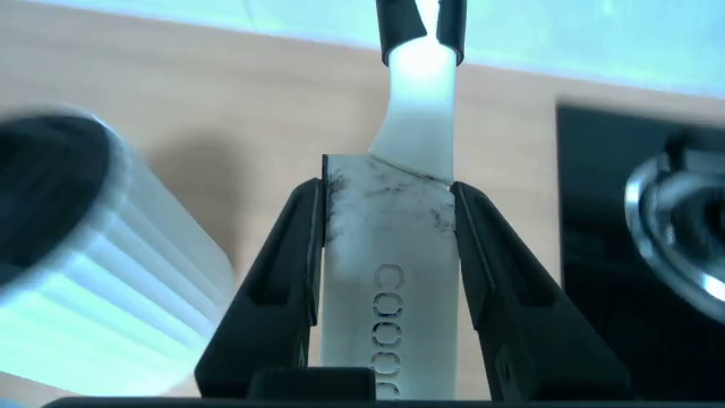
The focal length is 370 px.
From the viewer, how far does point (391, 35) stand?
0.133 meters

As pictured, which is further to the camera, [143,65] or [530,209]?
[143,65]

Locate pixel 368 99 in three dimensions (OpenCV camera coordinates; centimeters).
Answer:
(1.4, -16.2, 57.2)

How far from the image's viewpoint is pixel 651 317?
1.248ft

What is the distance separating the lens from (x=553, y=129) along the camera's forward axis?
0.526 m

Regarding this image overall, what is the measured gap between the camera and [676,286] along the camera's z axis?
1.288 ft

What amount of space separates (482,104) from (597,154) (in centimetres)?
17.1

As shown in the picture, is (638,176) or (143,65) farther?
(143,65)

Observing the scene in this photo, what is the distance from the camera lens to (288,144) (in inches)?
20.75

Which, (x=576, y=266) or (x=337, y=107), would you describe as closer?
(x=576, y=266)

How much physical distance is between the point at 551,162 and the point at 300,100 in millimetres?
376

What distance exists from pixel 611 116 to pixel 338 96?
15.51 inches

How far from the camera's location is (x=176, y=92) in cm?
61.2

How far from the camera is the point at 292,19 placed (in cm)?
61.6

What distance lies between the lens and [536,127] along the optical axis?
53.4cm

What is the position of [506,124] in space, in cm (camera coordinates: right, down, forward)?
(21.5, -11.8, 54.2)

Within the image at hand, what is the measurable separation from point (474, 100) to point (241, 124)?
0.353 metres

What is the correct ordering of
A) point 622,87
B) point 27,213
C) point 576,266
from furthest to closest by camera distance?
point 622,87
point 576,266
point 27,213

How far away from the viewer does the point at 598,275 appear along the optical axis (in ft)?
1.335

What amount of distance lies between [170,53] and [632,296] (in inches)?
30.21

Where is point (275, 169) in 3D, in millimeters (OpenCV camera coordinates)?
(-113, -48, 502)

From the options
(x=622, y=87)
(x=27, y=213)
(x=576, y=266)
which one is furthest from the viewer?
(x=622, y=87)

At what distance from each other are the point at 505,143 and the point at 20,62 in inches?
32.91
